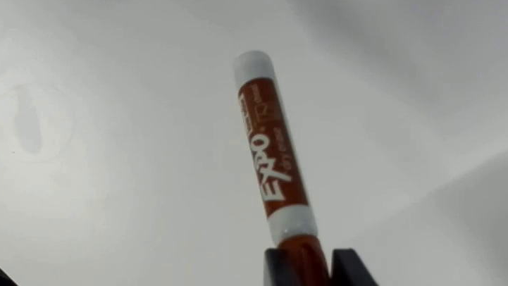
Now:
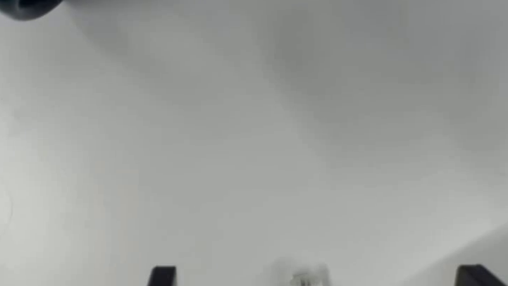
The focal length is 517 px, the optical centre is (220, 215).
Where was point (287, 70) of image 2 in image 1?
out of view
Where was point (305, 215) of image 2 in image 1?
[334, 132]
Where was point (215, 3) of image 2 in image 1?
out of view
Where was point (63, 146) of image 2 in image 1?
[118, 66]
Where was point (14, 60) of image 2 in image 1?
out of view
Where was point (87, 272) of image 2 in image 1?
[139, 182]
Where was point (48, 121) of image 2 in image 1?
[106, 42]
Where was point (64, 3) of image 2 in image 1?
out of view
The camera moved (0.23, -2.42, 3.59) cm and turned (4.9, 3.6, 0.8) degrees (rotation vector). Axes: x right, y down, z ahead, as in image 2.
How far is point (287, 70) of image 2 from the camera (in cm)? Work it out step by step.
In image 1: out of view, so can't triangulate
Depth ≈ 26.0 cm
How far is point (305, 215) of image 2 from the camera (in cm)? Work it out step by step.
In image 1: (334, 132)
Lens distortion: small
With the camera's turn undone = (334, 132) rotated by (-4.9, -3.6, -0.8) degrees = (299, 176)
Disparity in y = 176 - 215 = -39 px
Pixels from centre = 176 - 215 = -39 px
Depth = (focal length × move down - pixels from centre × move ahead) / disparity = (517 × (-2.42) - (-39) × 3.59) / (-39) = (-1251.14 - (-140.01)) / (-39) = -1111.13 / (-39) = 28.5 cm
